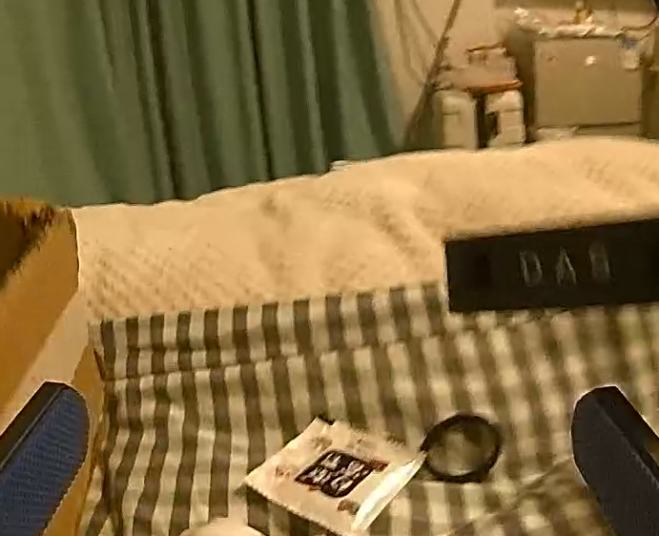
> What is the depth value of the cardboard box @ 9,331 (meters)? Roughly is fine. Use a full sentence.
From where the picture was taken, the cardboard box @ 9,331 is about 0.18 m away.
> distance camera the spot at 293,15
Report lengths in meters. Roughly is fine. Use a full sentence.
The depth of the spot at 293,15 is 2.03 m.
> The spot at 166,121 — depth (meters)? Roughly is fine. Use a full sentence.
From the viewpoint of this photo, the spot at 166,121 is 2.20 m away.
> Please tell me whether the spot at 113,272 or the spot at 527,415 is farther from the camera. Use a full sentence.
For the spot at 113,272 versus the spot at 527,415, the deeper object is the spot at 113,272.
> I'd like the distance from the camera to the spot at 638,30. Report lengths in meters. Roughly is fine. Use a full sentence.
The spot at 638,30 sits 1.92 m from the camera.
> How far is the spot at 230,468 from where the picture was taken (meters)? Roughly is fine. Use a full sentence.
The scene depth at the spot at 230,468 is 0.28 m.
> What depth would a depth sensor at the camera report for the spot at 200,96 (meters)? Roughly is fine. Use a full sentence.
The camera sees the spot at 200,96 at a depth of 2.18 m.
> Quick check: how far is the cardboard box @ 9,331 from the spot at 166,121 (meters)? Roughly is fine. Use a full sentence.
Measured point to point, the cardboard box @ 9,331 and the spot at 166,121 are 2.18 m apart.
